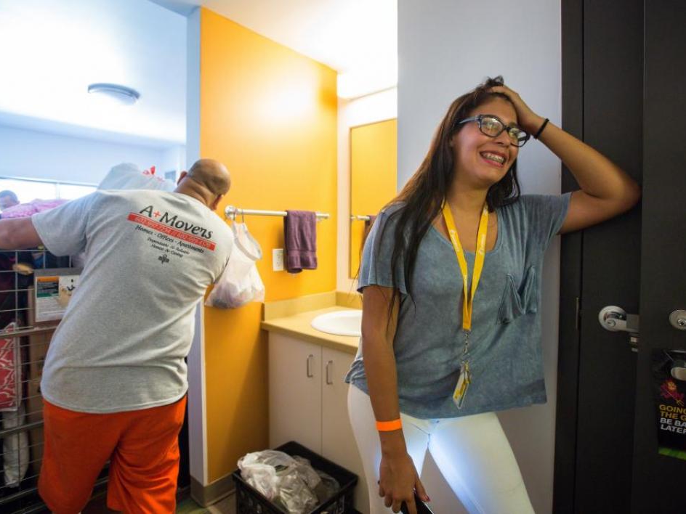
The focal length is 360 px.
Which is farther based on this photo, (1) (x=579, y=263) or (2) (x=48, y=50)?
(2) (x=48, y=50)

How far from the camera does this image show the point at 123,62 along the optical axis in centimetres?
259

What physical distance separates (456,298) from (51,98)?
423 centimetres

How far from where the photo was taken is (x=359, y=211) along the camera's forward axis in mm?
2327

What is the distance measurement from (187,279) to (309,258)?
0.94 metres

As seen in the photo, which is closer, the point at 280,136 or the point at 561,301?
the point at 561,301

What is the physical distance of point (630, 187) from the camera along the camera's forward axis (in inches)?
35.1

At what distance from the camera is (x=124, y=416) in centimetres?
113

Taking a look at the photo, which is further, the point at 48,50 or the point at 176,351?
the point at 48,50

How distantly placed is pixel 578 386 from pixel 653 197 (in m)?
0.54

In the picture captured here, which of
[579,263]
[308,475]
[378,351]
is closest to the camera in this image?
[378,351]

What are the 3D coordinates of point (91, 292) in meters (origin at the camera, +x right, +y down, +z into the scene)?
(-0.77, 0.11, 1.10)

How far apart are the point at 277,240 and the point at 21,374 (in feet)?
4.12

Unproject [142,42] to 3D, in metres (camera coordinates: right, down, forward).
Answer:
(-1.27, -1.36, 2.28)

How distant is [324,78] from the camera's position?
231 centimetres

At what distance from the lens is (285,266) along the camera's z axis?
209 centimetres

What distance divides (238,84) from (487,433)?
73.1 inches

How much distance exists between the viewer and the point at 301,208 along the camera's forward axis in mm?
2216

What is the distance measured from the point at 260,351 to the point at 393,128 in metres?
1.50

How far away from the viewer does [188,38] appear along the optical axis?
5.77ft

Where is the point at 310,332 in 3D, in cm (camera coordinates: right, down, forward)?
(-16, 37, 177)

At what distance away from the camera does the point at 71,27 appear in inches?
82.0

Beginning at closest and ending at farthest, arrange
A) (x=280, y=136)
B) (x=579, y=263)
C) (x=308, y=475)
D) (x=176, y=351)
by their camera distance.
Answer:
(x=579, y=263)
(x=176, y=351)
(x=308, y=475)
(x=280, y=136)
